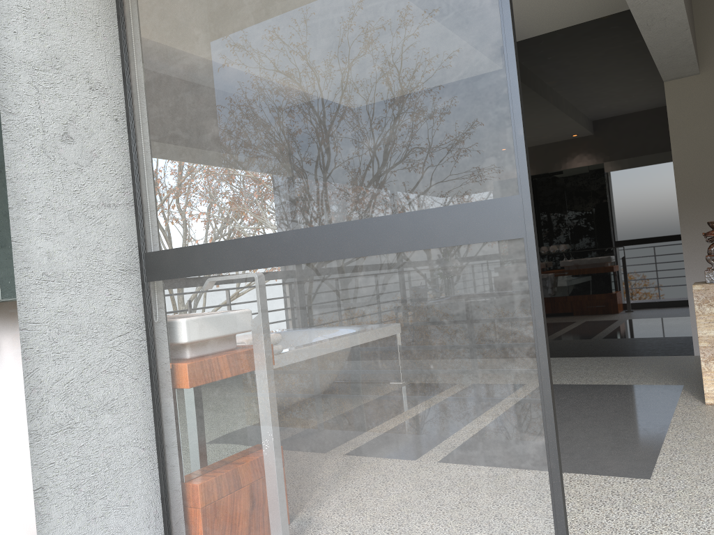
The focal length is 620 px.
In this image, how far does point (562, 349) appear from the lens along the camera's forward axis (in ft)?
18.8

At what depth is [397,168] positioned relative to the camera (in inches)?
109

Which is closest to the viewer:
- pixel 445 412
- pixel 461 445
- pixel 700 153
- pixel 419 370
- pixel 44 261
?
pixel 419 370

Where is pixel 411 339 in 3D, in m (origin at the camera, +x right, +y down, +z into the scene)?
(0.08, 0.12, 0.93)

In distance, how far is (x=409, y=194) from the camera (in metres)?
2.53

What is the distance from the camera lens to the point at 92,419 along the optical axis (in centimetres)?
179

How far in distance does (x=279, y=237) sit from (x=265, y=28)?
2709mm

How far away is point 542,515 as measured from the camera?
10.2 ft

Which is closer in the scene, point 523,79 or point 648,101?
point 648,101

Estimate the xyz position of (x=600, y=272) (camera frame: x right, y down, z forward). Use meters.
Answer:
(2.18, 0.10, 5.53)

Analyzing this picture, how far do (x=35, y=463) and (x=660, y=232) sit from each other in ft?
16.6

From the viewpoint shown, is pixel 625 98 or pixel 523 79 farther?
pixel 523 79

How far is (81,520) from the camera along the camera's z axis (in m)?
1.73

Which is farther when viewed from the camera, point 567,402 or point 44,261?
point 567,402

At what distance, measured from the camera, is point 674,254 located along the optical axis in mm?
5215

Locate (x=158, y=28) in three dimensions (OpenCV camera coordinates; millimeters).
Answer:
(-1357, -1592, 4230)

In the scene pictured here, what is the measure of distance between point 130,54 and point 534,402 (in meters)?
3.16

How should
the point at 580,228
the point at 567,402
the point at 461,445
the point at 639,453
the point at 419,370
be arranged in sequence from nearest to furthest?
the point at 419,370 < the point at 461,445 < the point at 639,453 < the point at 567,402 < the point at 580,228

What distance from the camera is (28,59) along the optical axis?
1732mm

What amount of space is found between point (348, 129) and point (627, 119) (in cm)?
321

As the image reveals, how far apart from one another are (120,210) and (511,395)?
1448 millimetres

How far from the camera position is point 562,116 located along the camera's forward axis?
223 inches

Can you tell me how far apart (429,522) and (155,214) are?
210cm
